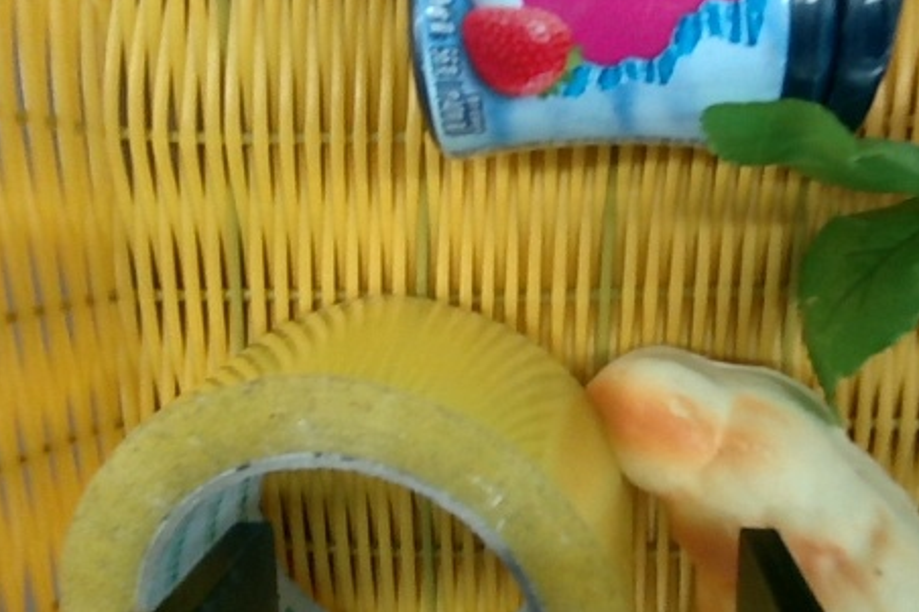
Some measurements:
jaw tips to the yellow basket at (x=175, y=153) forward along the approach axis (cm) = 3.3
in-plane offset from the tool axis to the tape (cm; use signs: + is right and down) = -1.4, -3.8
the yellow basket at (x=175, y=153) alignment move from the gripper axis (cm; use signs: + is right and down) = -8.2, -8.2
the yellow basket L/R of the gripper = left
